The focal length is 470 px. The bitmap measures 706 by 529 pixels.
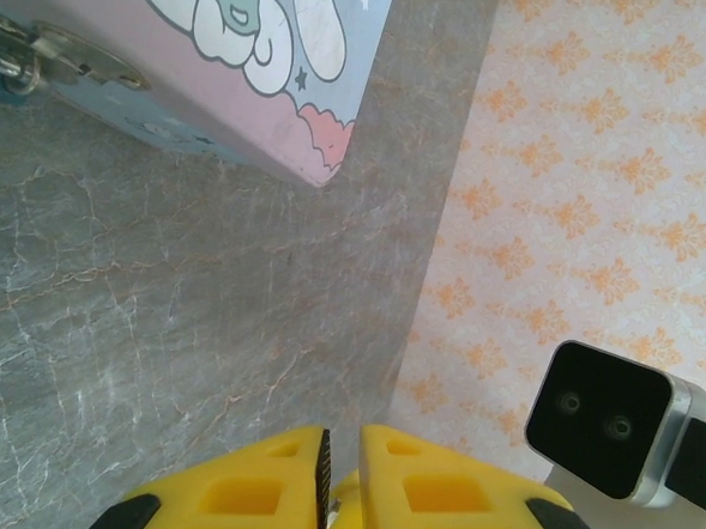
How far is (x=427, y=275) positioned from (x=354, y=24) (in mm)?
557

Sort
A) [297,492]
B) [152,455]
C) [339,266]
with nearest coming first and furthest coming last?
[297,492] < [152,455] < [339,266]

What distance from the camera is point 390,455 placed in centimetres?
7.6

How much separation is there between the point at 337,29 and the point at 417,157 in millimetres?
343

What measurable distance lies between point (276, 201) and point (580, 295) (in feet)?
1.61

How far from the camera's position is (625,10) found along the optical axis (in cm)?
62.0

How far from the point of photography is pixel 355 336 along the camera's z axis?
0.43m

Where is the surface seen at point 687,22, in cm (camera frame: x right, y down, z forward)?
(40.9, -29.7, 59.4)

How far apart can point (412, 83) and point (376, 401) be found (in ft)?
1.16

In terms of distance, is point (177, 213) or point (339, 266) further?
point (339, 266)

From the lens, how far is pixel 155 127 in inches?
5.38

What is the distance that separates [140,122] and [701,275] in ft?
2.11

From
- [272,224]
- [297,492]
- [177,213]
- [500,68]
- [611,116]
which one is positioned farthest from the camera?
[500,68]

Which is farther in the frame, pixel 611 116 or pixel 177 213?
pixel 611 116

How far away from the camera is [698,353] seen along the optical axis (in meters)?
0.56

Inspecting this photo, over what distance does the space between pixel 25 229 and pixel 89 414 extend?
8.0 cm

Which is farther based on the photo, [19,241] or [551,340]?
[551,340]

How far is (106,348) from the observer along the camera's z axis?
180 millimetres

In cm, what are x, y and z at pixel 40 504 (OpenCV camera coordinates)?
(-11.7, 9.0, 16.9)

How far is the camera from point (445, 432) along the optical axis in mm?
654

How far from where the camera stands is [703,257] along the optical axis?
22.39 inches

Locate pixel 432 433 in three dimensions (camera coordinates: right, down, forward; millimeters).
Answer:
(111, 238, 660)

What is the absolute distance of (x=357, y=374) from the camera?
1.538 feet
